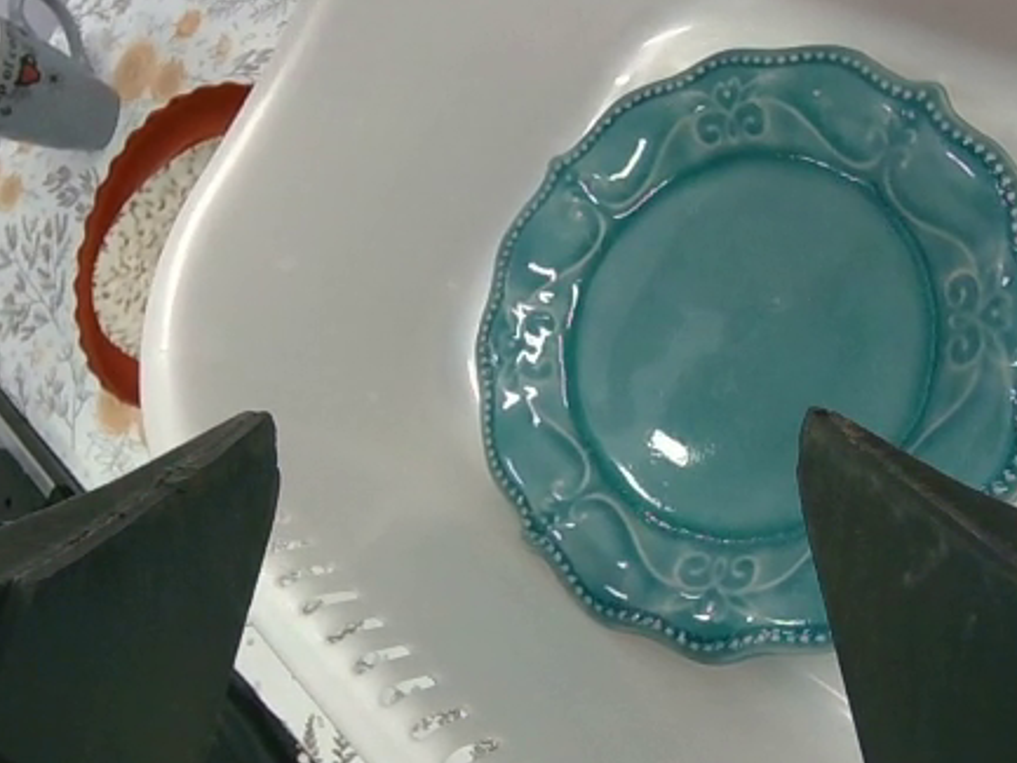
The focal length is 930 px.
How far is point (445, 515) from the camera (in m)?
0.345
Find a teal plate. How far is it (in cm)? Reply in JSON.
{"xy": [783, 235], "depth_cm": 31.7}
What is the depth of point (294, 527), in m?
0.277
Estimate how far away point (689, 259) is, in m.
0.337
